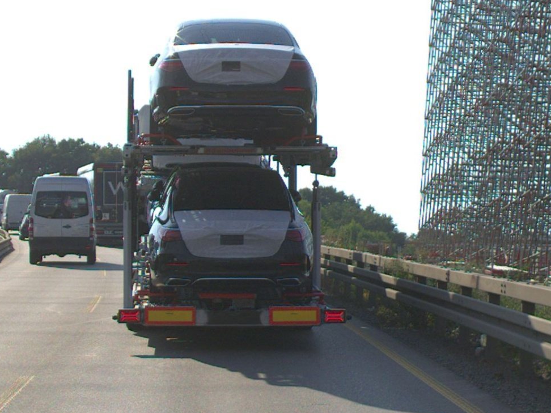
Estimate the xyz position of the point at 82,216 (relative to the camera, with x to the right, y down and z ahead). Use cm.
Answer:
(-567, 28, 5706)

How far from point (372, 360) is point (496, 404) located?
16.2 ft

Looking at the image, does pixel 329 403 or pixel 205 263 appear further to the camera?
pixel 205 263

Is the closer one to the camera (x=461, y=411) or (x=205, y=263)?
(x=461, y=411)

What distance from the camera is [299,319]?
2117 cm

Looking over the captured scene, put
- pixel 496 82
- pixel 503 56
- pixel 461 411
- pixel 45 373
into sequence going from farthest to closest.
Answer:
pixel 496 82, pixel 503 56, pixel 45 373, pixel 461 411

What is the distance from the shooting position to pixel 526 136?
65.0 metres

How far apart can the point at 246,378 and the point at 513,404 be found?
325 cm

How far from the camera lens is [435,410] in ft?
49.8

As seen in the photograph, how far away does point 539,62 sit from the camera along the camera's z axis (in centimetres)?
6257

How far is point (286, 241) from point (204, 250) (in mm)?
894

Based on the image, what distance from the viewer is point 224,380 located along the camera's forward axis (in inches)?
703

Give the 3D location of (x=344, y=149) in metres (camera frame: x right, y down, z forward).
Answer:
(0.77, -0.63, 21.60)

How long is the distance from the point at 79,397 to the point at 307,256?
553cm

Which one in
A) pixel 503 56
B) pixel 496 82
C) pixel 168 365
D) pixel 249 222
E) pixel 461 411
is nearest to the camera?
pixel 461 411

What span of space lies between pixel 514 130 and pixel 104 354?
47527 mm

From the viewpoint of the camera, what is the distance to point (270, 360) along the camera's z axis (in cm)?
2041

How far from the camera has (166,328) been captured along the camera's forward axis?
69.0 ft

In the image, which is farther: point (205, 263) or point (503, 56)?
point (503, 56)

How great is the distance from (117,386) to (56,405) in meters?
1.70

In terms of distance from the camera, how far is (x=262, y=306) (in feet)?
75.1

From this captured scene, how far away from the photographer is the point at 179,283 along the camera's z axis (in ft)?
69.0

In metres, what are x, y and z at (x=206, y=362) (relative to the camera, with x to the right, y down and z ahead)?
(-0.73, 1.65, 20.58)
